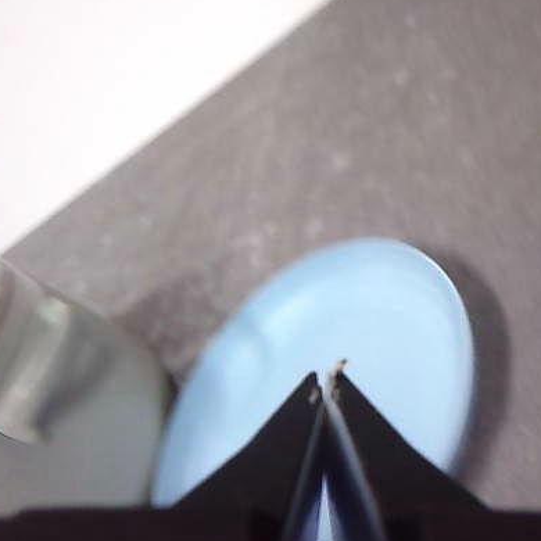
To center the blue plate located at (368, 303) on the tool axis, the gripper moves 3 cm right and 8 cm down.
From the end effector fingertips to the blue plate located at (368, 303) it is 23 cm.
